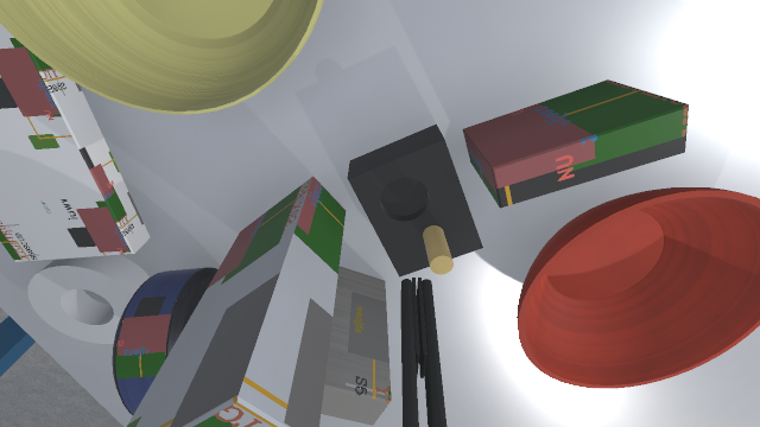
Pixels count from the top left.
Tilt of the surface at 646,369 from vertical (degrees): 20
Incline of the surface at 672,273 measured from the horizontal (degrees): 46
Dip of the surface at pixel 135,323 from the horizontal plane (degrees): 61
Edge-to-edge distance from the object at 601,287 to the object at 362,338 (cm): 8
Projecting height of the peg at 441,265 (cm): 3
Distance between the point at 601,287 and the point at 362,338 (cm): 18
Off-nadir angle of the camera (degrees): 30
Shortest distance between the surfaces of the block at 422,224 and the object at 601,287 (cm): 3
